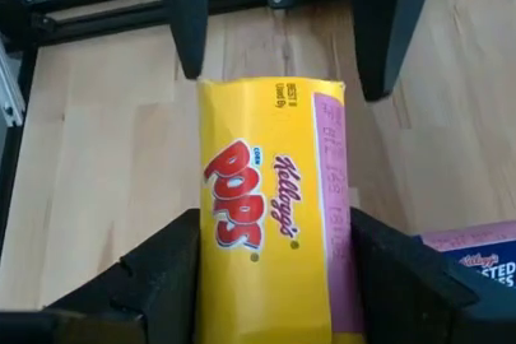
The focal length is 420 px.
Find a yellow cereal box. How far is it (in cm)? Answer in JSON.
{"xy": [278, 297], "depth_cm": 7.9}
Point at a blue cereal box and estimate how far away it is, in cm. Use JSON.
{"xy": [502, 249], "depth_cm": 21.4}
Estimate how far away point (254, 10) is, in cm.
46.8
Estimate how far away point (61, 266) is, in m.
0.404
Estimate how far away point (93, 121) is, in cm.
46.1
